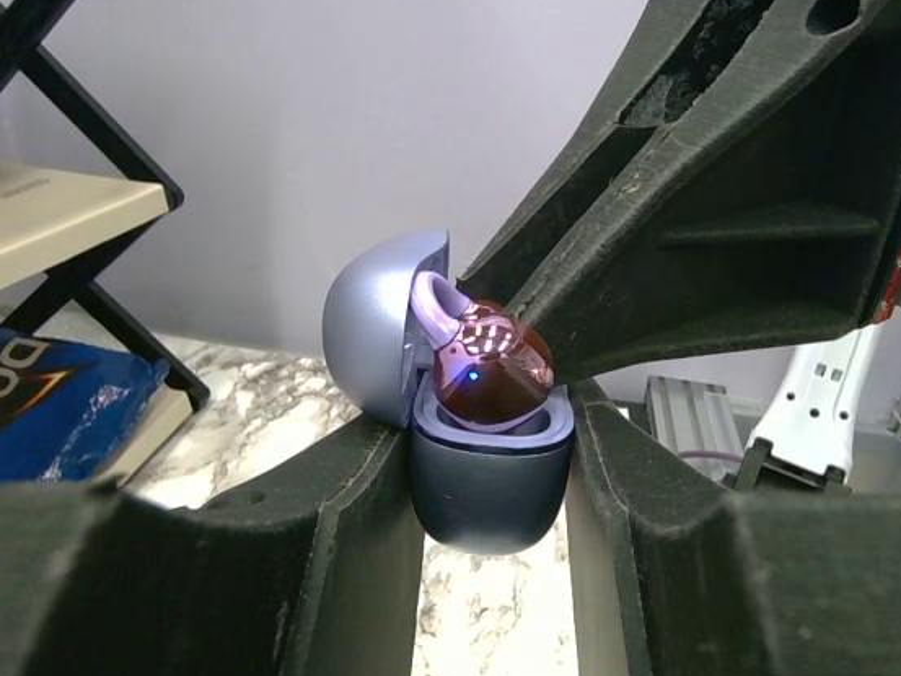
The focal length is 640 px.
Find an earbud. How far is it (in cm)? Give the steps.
Pixel: (494, 365)
Endpoints: (410, 290), (531, 411)
Size in the image = sqrt((531 - 410)**2 + (411 - 290)**2) = 171 px
Physical size ~ 2.6 cm
Depth = focal length * physical size / size in the image = 640 * 2.6 / 171 = 9.7 cm
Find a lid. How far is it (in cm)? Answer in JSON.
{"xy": [375, 346], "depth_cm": 9.4}
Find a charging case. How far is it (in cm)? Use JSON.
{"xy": [486, 489], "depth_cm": 9.7}
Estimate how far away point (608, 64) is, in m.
0.602
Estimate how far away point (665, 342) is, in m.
0.119
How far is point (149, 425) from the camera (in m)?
0.542
